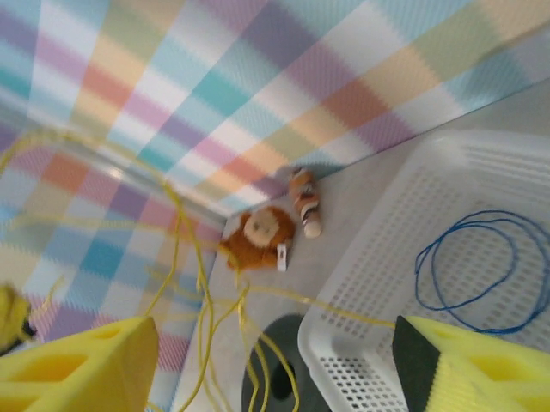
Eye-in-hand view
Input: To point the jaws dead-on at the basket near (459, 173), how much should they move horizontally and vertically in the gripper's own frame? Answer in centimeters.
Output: right 24.8 centimeters, down 8.5 centimeters
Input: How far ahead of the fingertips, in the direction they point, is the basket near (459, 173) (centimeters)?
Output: 35.4 centimeters
